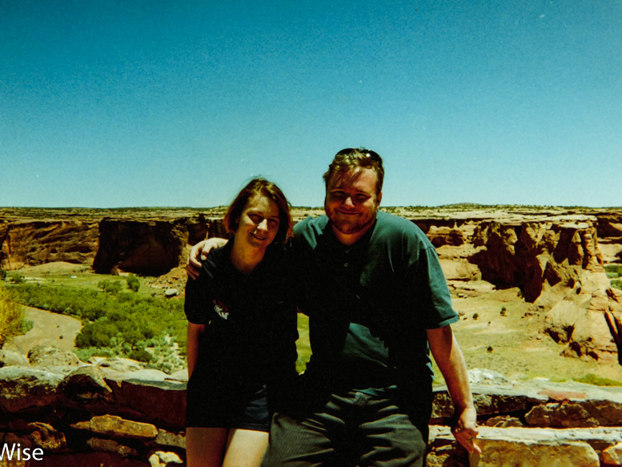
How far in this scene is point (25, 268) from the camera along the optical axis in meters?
38.3

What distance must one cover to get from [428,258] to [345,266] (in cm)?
44

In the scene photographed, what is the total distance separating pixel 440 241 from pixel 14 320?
2832 cm

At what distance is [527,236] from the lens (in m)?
23.7

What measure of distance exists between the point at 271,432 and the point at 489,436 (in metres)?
1.22

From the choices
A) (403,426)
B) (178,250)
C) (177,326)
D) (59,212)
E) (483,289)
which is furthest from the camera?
(59,212)

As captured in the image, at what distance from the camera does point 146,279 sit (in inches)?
1474

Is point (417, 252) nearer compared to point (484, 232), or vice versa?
point (417, 252)

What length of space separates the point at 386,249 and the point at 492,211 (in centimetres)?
6603

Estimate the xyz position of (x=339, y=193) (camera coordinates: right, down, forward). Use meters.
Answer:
(0.15, -0.22, 2.34)

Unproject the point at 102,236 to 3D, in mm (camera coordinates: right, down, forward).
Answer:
(-19993, 306, 40491)

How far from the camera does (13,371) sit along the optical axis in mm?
3345

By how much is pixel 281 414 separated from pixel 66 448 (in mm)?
2070

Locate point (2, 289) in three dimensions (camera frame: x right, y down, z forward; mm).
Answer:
(-7971, 1445, 10801)

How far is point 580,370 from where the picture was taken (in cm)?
1413

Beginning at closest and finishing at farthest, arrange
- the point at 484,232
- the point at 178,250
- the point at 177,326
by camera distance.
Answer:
the point at 177,326 → the point at 484,232 → the point at 178,250

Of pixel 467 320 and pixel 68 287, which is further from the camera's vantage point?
pixel 68 287

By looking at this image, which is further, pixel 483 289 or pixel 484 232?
pixel 484 232

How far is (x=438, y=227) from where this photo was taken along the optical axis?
113ft

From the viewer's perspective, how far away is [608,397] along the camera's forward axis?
269 centimetres

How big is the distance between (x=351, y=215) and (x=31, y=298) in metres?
23.3

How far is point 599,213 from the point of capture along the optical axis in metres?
59.1

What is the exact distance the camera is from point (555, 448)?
7.80 ft
